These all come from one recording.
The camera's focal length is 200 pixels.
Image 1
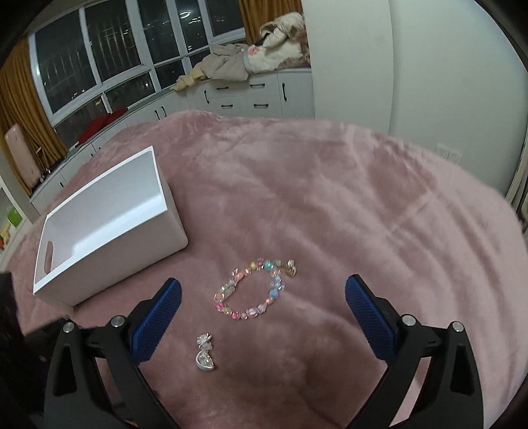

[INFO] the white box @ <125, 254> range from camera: 22.0 cm
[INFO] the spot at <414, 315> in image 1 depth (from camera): 13.9 cm
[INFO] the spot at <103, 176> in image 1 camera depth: 27.3 cm
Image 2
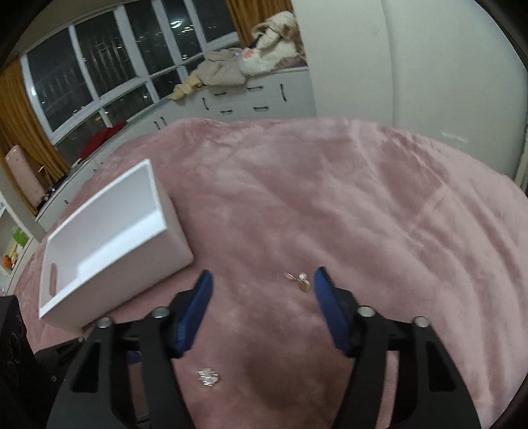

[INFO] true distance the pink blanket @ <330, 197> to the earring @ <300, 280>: 10.9 cm
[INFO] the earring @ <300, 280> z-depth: 19.9 cm
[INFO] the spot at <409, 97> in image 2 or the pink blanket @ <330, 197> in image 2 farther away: the spot at <409, 97> in image 2
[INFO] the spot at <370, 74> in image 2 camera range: 59.7 cm
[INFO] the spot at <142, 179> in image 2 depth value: 30.1 cm
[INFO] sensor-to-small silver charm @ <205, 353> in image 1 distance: 17.3 cm
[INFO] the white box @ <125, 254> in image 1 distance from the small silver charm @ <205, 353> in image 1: 16.2 cm
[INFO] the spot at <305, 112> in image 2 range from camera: 123.1 cm
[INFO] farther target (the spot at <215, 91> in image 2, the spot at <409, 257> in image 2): the spot at <215, 91> in image 2
